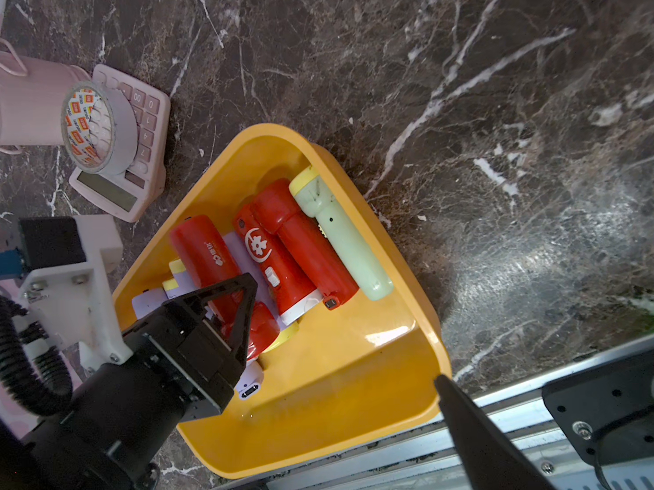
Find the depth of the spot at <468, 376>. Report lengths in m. 0.251 m
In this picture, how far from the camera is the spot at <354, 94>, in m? 0.266 m
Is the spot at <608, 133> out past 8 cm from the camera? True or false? true
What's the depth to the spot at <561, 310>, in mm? 224 mm
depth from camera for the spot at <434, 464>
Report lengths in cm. 30.3 cm
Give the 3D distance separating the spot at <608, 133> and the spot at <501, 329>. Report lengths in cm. 15.7 cm
